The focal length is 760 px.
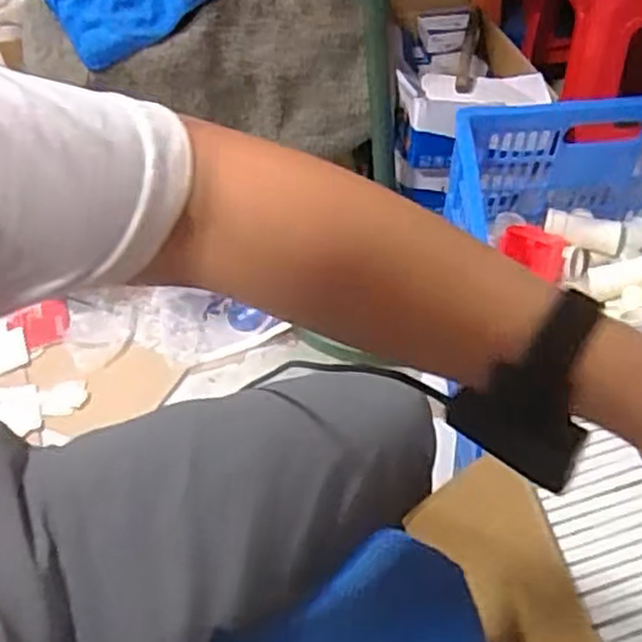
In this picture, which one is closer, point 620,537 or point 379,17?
point 620,537

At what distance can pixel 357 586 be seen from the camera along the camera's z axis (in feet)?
1.520

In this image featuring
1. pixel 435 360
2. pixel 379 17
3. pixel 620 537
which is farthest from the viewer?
pixel 379 17

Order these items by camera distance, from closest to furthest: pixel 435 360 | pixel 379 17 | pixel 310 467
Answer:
pixel 435 360, pixel 310 467, pixel 379 17

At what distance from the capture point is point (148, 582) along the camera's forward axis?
48.4cm

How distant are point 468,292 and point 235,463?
0.888 ft

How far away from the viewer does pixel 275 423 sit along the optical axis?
58.5cm

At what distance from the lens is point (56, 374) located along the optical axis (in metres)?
1.330

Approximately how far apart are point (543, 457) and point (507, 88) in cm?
101.3

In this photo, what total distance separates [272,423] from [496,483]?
0.170 metres

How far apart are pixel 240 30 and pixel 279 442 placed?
79.5cm

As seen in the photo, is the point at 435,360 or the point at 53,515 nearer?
the point at 435,360

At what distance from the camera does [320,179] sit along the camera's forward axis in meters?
0.336

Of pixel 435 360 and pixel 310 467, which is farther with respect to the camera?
pixel 310 467

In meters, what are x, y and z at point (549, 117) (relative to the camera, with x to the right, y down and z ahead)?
(0.315, -0.281, 0.994)

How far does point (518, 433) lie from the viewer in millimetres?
376

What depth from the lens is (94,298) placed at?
139.6cm

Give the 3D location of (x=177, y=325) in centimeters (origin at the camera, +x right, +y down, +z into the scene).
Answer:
(-24.2, 0.1, 137.3)

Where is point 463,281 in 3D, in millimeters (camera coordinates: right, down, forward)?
(65, -18, 336)

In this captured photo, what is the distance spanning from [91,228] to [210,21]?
3.129ft

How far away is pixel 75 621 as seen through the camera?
0.463 metres

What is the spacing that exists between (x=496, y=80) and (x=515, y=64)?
118 mm

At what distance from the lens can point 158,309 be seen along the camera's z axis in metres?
1.376
